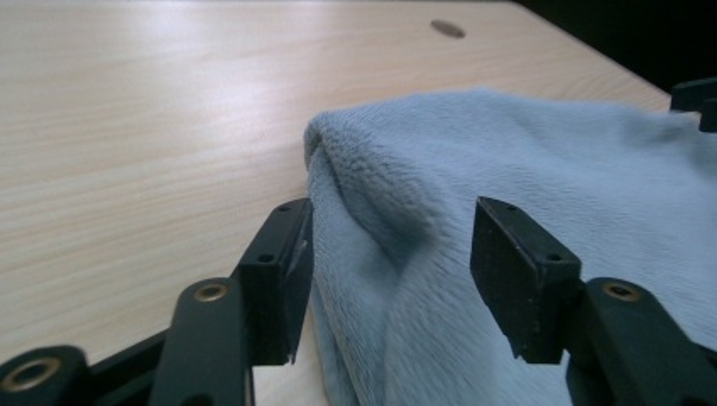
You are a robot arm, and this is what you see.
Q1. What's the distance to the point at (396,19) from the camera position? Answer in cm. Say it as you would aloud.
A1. Forty-six centimetres

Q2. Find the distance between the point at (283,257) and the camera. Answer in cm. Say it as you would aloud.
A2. Seven centimetres

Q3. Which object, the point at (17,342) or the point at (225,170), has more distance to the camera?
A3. The point at (225,170)

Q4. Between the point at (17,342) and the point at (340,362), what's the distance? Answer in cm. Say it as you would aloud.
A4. Thirteen centimetres

